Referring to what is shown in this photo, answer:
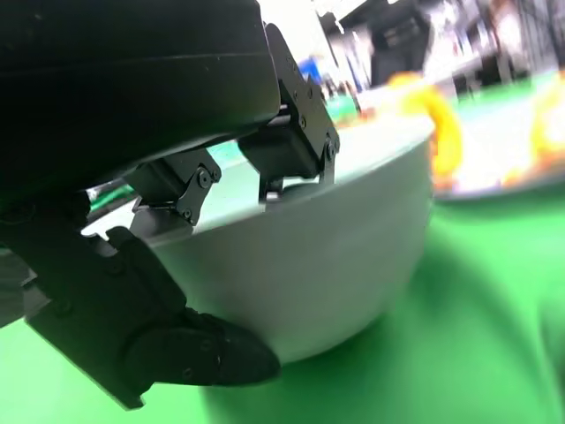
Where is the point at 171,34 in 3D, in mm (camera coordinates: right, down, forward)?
(-19, -30, 57)

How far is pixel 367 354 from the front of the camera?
0.610 ft

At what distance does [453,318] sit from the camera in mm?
187

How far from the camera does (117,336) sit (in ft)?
0.224

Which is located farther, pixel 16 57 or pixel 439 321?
pixel 439 321

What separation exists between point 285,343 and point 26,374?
333 mm

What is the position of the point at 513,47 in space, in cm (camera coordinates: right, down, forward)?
(146.5, -107.9, 222.5)

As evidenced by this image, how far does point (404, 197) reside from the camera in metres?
0.120

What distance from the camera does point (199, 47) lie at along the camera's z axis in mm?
60

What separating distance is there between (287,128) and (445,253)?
191 mm

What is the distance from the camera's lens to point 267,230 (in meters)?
0.098

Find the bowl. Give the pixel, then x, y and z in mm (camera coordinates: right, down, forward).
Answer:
(344, 256), at (18, 14, 111)

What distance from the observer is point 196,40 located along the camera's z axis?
6.0 centimetres

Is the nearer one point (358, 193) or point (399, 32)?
point (358, 193)

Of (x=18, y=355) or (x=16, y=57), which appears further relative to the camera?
(x=18, y=355)

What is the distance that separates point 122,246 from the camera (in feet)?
0.227

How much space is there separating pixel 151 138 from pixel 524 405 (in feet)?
0.524

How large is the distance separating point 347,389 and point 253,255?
0.111m
